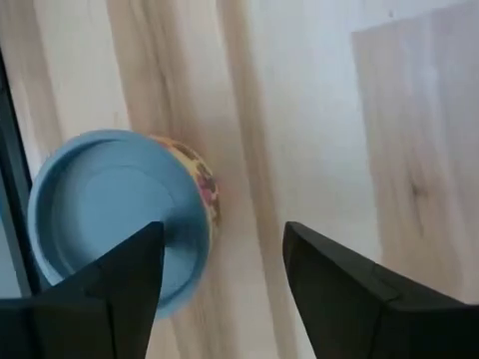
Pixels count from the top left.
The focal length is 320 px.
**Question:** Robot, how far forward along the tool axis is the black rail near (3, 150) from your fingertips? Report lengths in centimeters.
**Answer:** 5.1 centimeters

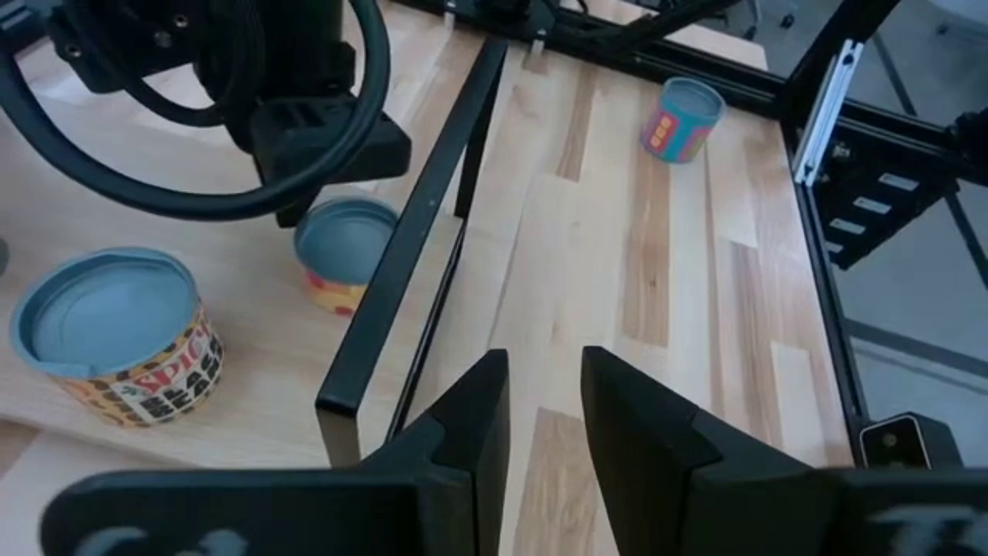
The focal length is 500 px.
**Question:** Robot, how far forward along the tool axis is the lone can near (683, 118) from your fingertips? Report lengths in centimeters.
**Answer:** 40.2 centimeters

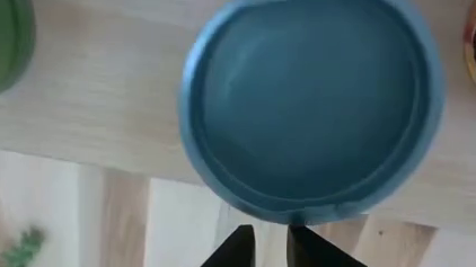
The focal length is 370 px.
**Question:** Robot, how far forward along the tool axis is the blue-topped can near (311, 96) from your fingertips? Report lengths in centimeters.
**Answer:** 2.0 centimeters

